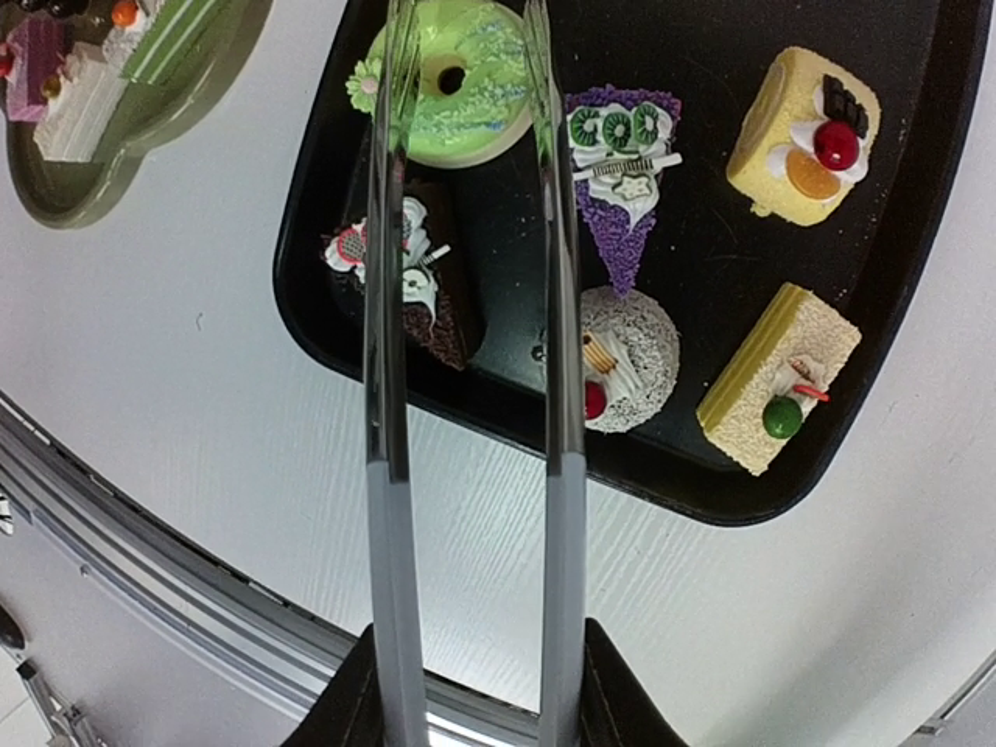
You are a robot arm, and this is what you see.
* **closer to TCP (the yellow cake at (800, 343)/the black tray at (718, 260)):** the yellow cake
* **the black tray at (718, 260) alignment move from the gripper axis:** right 9.1 cm, up 4.3 cm
